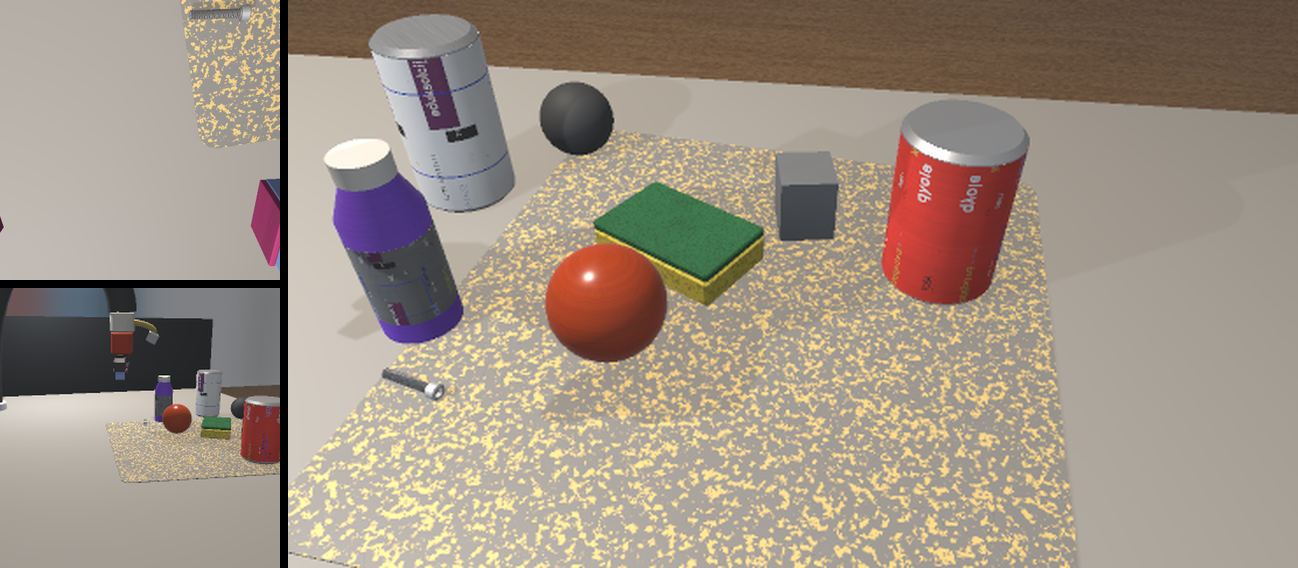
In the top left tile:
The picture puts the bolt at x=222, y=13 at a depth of 16.7 centimeters.
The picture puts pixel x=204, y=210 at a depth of 25.0 centimeters.
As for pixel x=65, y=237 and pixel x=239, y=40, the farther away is pixel x=65, y=237.
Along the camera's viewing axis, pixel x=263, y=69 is 18.8 centimeters out.
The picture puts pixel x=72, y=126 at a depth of 21.9 centimeters.
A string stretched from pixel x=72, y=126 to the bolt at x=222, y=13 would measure 13.5 centimeters.
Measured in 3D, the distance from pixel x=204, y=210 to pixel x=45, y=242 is 16.4 centimeters.
